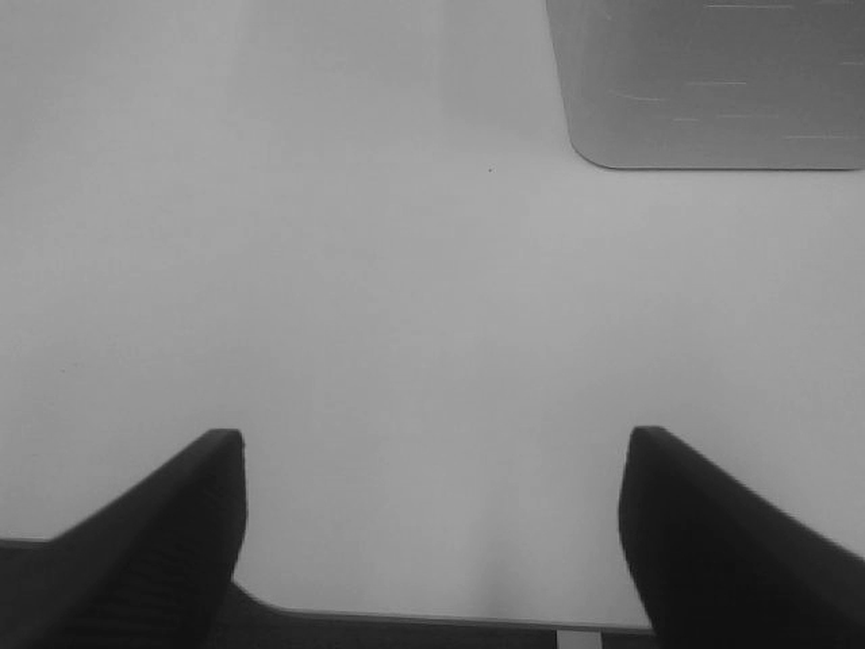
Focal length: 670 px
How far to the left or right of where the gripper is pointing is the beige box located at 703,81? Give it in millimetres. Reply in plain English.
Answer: Probably 159 mm to the right.
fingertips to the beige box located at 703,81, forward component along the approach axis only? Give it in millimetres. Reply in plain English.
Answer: Roughly 300 mm.
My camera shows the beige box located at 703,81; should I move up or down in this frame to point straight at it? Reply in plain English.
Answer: Direction: up.
